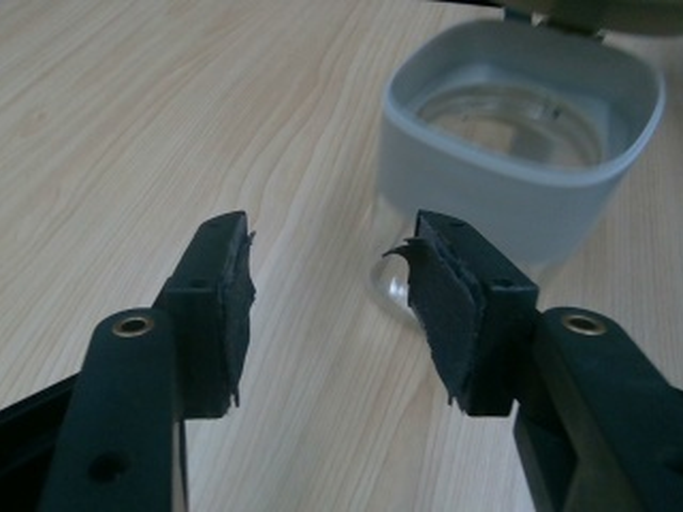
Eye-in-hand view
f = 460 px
does the camera sit more than 6 in from the surface at <327, 197>
yes
What's the camera depth reading for the surface at <378, 459>? Measure in inches. Just the number.
7.0
In this picture, how far from the camera is the surface at <436, 440>? Measure in inches. Just the number.
7.2
does the surface at <671, 316> sit further than 19 in away from the lens
no
